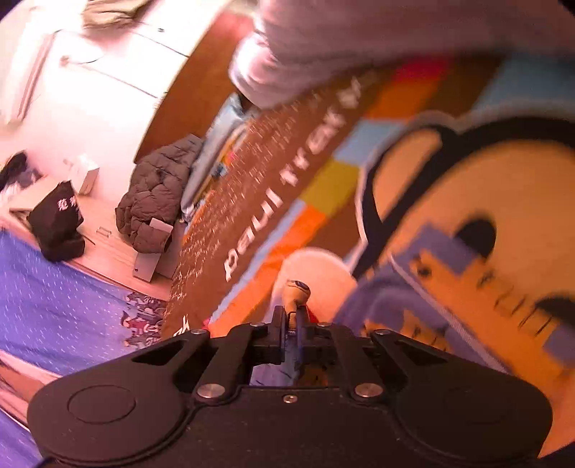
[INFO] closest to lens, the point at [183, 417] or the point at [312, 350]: the point at [183, 417]
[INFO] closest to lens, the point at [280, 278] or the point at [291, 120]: the point at [280, 278]
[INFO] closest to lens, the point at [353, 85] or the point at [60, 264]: the point at [353, 85]
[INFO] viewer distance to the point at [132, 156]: 63 inches
